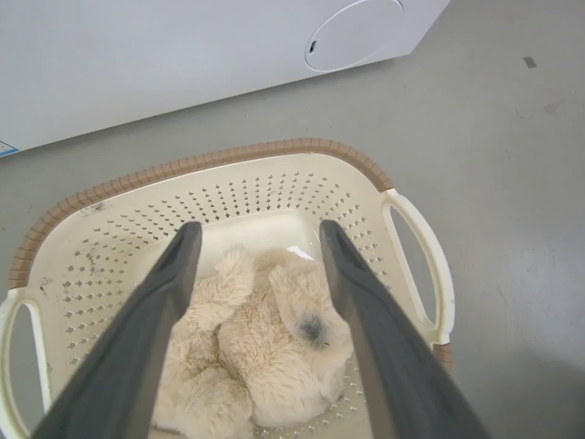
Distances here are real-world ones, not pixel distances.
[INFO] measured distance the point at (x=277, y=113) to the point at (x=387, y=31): 6.4 inches
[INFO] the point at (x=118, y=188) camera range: 9.0 inches
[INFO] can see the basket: YES
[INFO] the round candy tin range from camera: no round candy tin in view
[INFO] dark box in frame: NO
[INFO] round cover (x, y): (x=351, y=33)
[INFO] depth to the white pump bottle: can't see any white pump bottle
